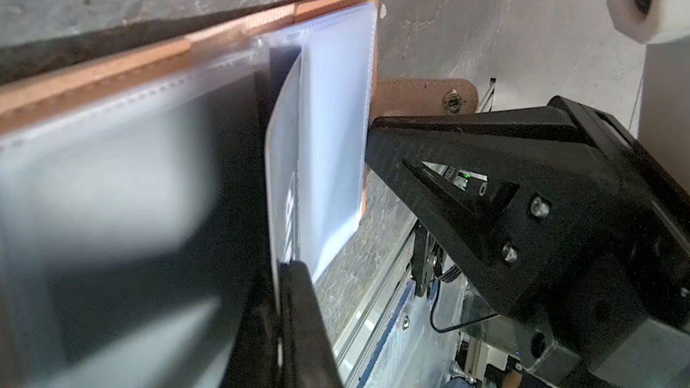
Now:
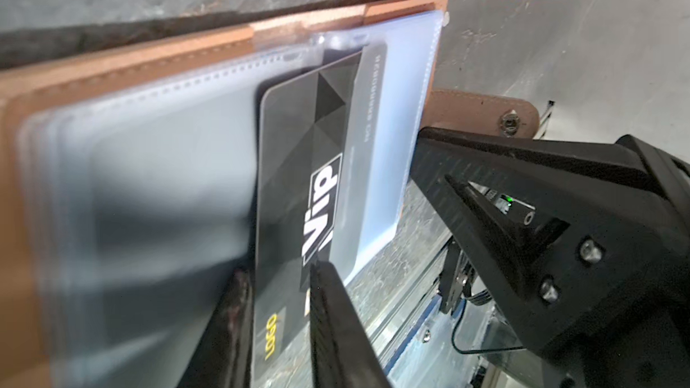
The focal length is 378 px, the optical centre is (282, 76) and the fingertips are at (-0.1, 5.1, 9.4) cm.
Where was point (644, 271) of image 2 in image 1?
[587, 217]
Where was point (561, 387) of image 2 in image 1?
[533, 343]
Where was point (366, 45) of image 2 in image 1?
[301, 43]
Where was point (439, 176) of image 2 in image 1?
[397, 162]
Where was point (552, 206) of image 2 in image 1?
[501, 171]
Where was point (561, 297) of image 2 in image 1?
[520, 256]
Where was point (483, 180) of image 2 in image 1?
[436, 158]
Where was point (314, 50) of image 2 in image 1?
[259, 54]
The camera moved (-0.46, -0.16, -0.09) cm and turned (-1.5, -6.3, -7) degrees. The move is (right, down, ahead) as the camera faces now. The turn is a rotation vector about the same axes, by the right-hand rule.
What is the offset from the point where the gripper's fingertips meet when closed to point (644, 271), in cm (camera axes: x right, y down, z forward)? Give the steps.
In image 1: (587, 217)
Lens distortion: small, but non-square pixels can throw off triangulation
Depth by eye ≈ 11.2 cm
Right of the camera ≈ 10.8 cm
Down from the camera ≈ 5.4 cm
Offset = (right, down, depth) − fingertips = (10.8, 5.4, 11.2) − (-0.1, 5.1, 9.4) = (10.9, 0.3, 1.8) cm
If I closed now, would that point be between the fingertips? no
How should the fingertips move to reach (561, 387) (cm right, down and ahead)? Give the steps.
In image 1: (533, 343)
Lens distortion: small, but non-square pixels can throw off triangulation
Depth by eye ≈ 12.6 cm
Right of the camera ≈ 9.3 cm
Down from the camera ≈ 9.7 cm
Offset = (right, down, depth) − fingertips = (9.3, 9.7, 12.6) − (-0.1, 5.1, 9.4) = (9.4, 4.6, 3.2) cm
If I closed now, would that point be between the fingertips? no
